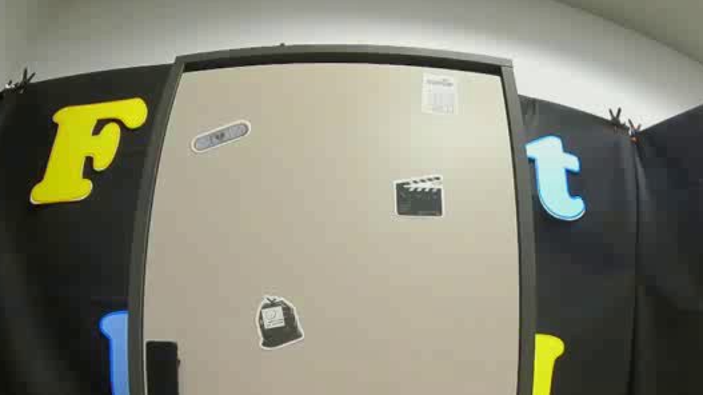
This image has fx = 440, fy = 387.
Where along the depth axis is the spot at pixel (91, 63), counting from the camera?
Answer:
~1066 mm
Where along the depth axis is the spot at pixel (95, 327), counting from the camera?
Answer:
~747 mm
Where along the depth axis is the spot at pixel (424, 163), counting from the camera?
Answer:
~426 mm
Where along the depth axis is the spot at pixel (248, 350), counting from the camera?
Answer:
~368 mm
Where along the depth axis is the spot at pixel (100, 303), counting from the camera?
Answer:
~775 mm
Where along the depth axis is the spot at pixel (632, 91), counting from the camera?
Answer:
~1454 mm
